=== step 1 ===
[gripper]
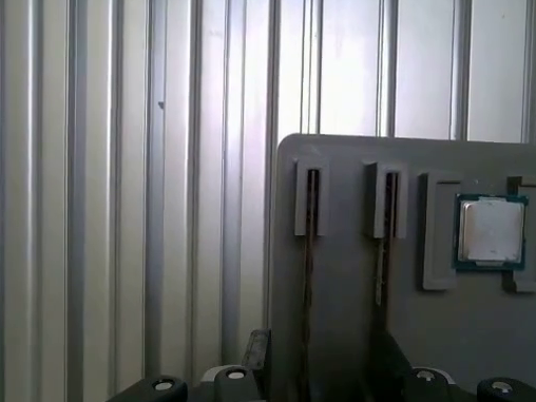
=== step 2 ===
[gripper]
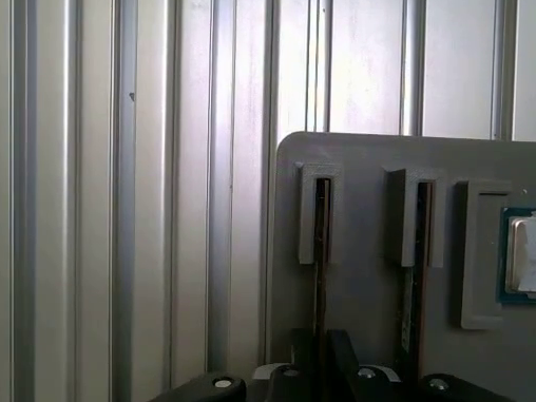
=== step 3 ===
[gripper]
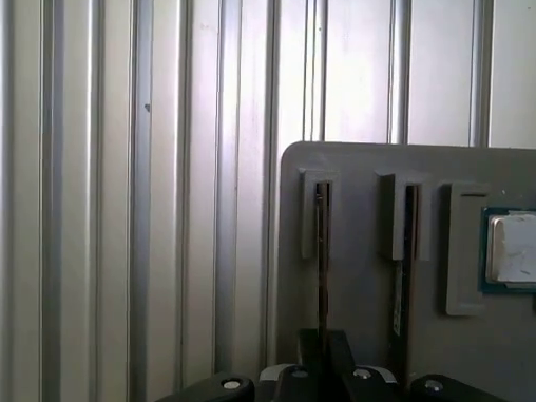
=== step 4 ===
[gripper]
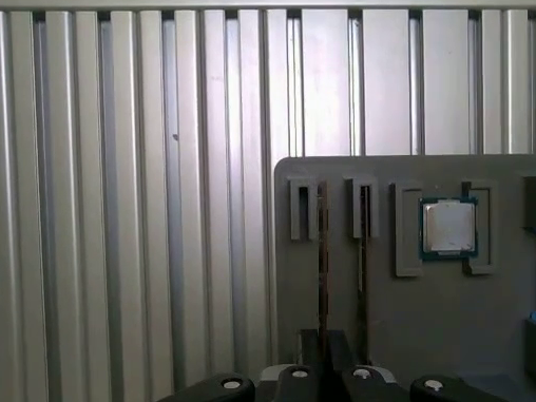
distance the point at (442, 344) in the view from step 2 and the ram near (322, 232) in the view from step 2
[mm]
71
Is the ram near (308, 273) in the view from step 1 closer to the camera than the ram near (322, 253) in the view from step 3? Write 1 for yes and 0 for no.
0
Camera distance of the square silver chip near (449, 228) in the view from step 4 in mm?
245
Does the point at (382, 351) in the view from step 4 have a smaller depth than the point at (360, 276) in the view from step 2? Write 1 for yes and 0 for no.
0
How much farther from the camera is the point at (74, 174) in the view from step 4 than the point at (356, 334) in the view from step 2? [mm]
104
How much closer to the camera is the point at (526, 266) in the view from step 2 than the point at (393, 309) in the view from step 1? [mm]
56
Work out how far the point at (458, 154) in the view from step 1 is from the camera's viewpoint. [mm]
207
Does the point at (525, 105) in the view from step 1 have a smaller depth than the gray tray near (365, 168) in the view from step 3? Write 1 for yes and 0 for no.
0
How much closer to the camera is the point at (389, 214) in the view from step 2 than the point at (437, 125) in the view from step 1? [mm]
53
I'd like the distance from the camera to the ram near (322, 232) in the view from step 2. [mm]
149
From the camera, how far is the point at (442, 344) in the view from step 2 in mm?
164
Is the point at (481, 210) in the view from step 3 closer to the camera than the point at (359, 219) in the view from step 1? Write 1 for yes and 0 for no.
1
